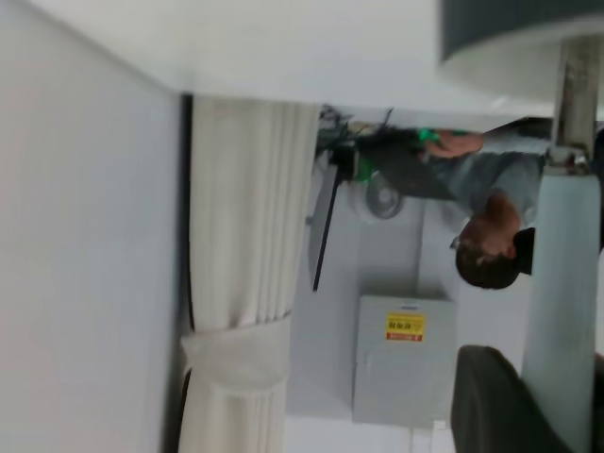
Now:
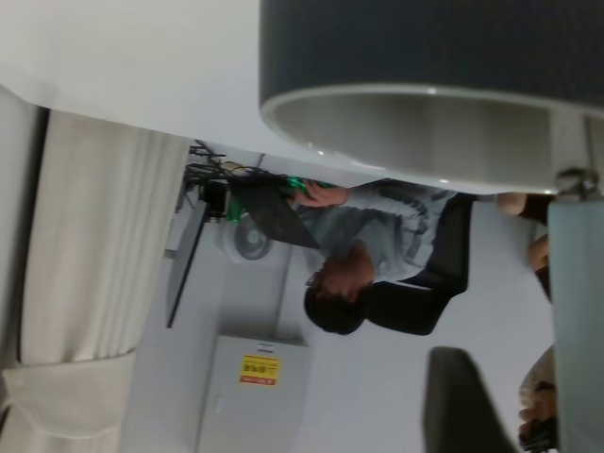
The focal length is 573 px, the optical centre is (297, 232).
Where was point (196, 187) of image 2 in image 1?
[325, 152]
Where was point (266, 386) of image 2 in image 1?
[413, 342]
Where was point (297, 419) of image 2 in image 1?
[449, 374]
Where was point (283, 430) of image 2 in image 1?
[435, 385]
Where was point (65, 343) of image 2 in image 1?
[230, 311]
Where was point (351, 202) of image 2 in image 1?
[487, 147]
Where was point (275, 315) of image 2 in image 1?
[414, 273]
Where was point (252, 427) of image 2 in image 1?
[403, 383]
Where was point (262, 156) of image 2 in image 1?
[390, 111]
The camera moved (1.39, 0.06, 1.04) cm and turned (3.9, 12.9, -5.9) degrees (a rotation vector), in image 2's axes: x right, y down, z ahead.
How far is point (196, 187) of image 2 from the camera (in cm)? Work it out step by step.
Match in image 1: (325, 152)
Lens distortion: small
Corrected for the turn = (325, 152) rotated by (-3.9, -12.9, 5.9) degrees = (202, 187)
Disparity in x = 202 - 196 = 6 px, too small to triangulate
Depth ~ 215.8 cm
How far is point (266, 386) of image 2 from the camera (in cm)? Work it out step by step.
Match in image 1: (413, 342)
Lens distortion: small
Corrected for the turn = (413, 342) rotated by (-3.9, -12.9, 5.9) degrees = (270, 386)
Disparity in x = 270 - 266 = 4 px, too small to triangulate
Depth ~ 318.9 cm
